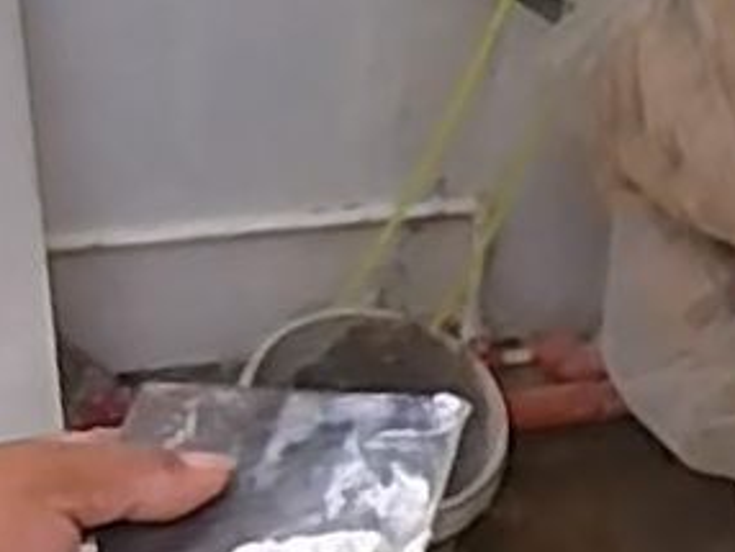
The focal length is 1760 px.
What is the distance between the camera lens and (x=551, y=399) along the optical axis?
2.81 m

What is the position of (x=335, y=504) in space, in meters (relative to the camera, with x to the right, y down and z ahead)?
(-0.010, 0.067, 0.522)

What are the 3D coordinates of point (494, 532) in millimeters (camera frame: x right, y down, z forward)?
(192, 391, 2734)

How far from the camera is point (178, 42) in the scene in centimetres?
231.0

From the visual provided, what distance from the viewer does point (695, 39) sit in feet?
6.39

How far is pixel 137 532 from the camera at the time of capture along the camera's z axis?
509 millimetres

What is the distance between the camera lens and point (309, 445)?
540 mm

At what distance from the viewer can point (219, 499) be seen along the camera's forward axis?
51.9 centimetres

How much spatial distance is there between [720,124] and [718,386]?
28.1 centimetres

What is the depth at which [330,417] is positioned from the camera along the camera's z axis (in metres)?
0.55

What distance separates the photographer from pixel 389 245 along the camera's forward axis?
264.9cm

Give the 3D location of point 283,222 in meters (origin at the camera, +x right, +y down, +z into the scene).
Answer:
(-0.123, -0.079, 2.591)

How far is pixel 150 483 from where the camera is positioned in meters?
0.50
